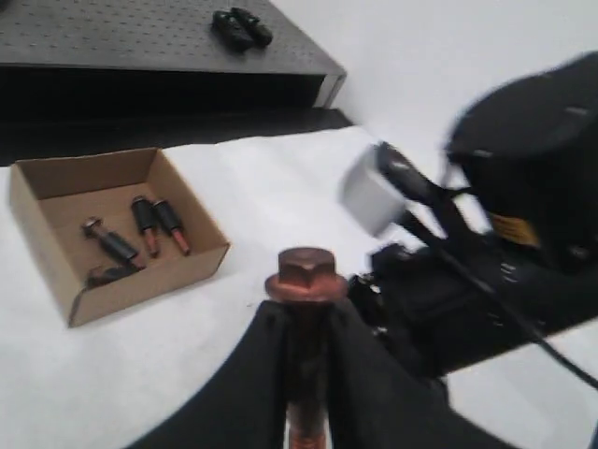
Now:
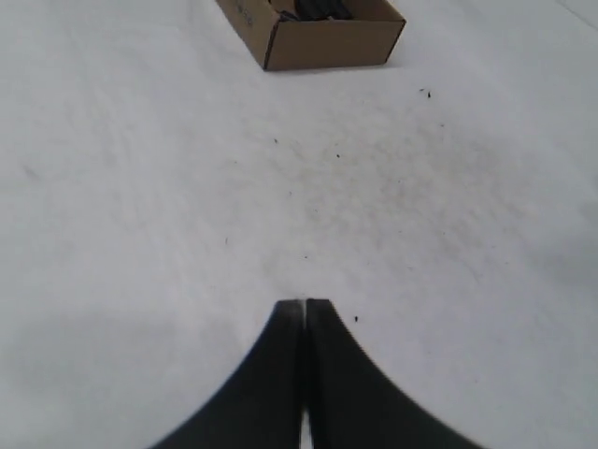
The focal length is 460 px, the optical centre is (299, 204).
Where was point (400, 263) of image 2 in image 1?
out of view
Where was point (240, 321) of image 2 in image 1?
out of view
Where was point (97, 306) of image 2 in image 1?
out of view
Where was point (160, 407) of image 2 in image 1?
out of view
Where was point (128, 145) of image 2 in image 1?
out of view
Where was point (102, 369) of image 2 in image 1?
out of view
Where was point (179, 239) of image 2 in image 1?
out of view
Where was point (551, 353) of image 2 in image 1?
out of view
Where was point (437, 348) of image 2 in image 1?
out of view
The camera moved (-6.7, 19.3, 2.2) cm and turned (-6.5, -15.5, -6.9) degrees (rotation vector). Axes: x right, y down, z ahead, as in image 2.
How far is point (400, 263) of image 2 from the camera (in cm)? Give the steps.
Match in image 1: out of view, so can't triangulate
Depth by eye ≈ 28.6 cm
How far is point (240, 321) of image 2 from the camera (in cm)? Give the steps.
Match in image 1: out of view, so can't triangulate
Depth by eye ≈ 23.1 cm
